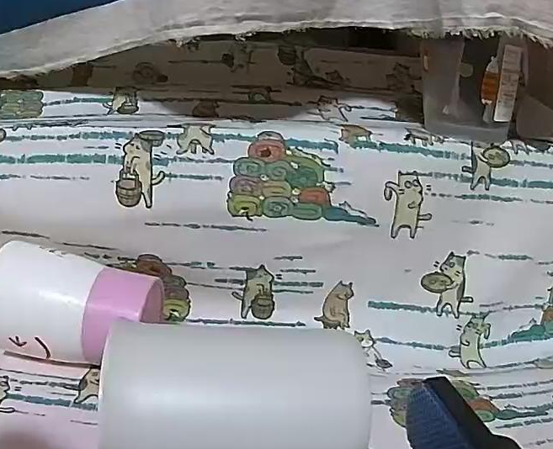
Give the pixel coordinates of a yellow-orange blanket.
I can't answer that: there isn't a yellow-orange blanket in the photo.
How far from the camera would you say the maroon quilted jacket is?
There isn't a maroon quilted jacket in this view.
9cm — is the white mug at (234,404) closer than that to the camera? Write 1 for yes and 0 for no.
0
